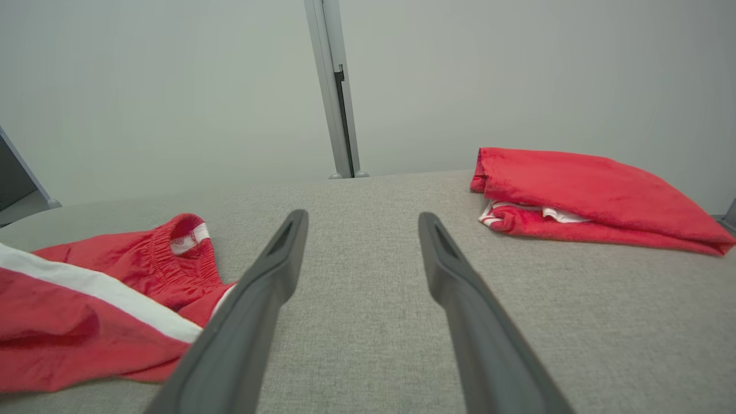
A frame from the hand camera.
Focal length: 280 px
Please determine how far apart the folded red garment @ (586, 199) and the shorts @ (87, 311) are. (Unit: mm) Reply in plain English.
The Euclidean distance from the folded red garment @ (586, 199) to the shorts @ (87, 311) measures 425 mm.
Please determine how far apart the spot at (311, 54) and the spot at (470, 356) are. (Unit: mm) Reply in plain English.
The Euclidean distance from the spot at (311, 54) to the spot at (470, 356) measures 663 mm.
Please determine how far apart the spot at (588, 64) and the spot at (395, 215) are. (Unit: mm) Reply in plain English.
The Euclidean distance from the spot at (588, 64) to the spot at (395, 215) measures 568 mm.
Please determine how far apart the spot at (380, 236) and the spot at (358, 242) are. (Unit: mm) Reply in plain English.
The Euclidean distance from the spot at (380, 236) to the spot at (358, 242) measures 24 mm.
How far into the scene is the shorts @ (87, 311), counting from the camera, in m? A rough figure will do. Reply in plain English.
From where the picture was taken, the shorts @ (87, 311) is about 0.19 m away.
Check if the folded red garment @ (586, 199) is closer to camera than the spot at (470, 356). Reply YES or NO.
NO
